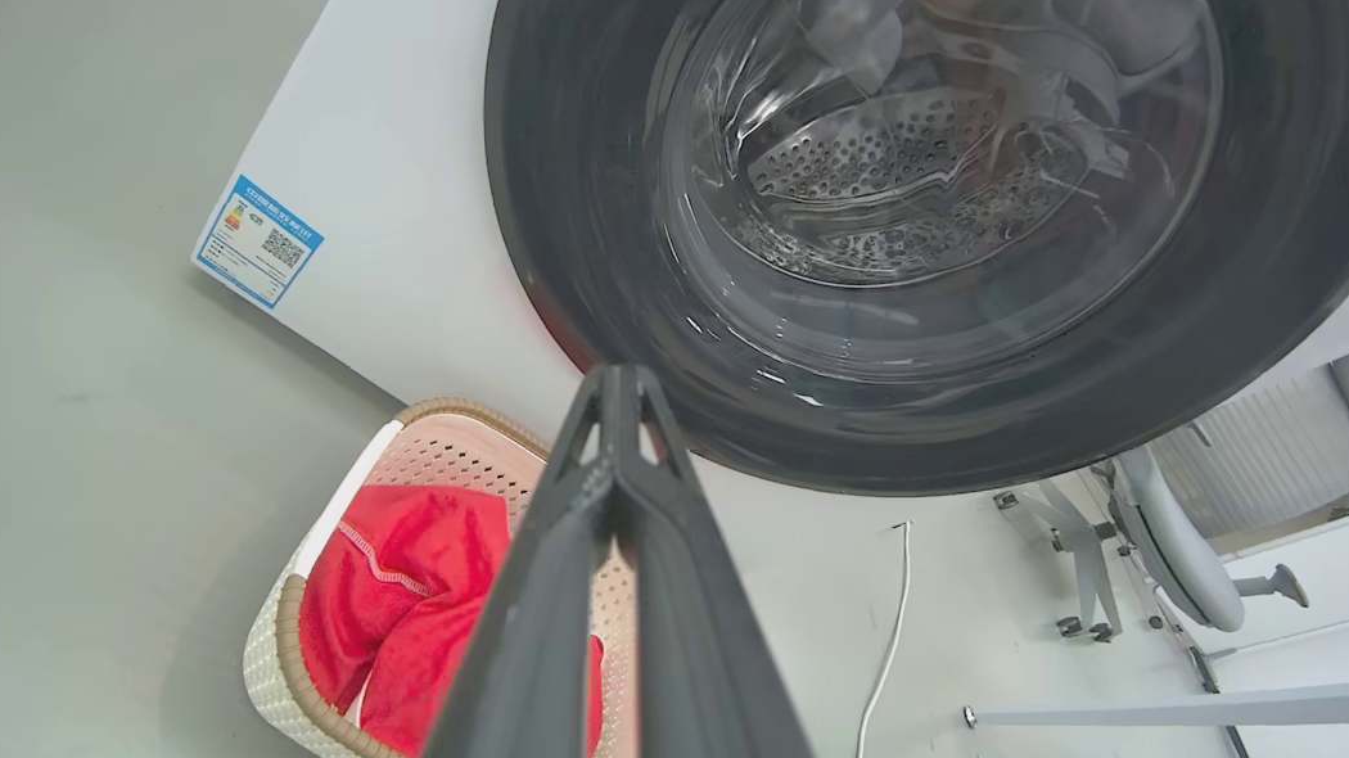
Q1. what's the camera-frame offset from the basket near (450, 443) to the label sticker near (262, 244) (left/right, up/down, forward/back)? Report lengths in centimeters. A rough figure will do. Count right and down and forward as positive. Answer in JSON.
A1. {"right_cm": -14, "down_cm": -15, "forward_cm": -2}

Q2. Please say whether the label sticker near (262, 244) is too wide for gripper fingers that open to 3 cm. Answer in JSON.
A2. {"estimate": true}

